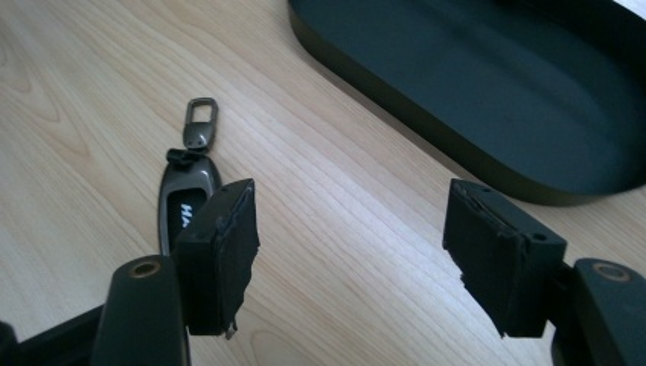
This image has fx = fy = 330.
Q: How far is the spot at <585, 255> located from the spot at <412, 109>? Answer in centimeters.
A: 14.1 centimeters.
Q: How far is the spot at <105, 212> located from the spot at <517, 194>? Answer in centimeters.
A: 26.9 centimeters.
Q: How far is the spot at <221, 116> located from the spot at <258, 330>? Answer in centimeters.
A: 14.7 centimeters.
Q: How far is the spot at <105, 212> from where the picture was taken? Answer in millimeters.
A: 219 millimeters.
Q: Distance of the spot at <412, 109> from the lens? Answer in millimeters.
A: 215 millimeters.
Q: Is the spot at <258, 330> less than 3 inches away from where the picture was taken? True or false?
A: False.
